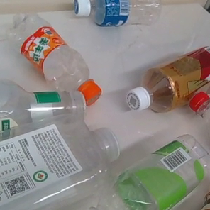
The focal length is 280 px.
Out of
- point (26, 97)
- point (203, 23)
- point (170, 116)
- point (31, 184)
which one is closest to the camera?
point (31, 184)

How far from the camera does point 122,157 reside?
34.0cm

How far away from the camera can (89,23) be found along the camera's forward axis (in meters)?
0.53

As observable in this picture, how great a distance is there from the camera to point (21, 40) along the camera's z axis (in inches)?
15.01

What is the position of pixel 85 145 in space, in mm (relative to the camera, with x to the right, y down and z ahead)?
(-19, 41, 281)

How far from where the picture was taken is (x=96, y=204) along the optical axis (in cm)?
29.1

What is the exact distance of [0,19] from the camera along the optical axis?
46.9 cm

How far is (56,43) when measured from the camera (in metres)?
0.37

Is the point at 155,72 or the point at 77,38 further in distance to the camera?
the point at 77,38

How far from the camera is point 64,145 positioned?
27.5 centimetres

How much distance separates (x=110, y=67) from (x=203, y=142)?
18.7 cm

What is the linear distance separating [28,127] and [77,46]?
0.22 m

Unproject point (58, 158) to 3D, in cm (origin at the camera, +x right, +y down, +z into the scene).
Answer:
(-4.3, 5.1, 26.5)

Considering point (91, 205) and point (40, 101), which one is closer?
point (91, 205)

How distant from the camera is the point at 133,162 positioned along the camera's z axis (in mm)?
339

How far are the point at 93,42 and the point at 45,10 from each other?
11.1cm

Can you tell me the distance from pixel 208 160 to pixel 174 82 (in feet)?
0.39
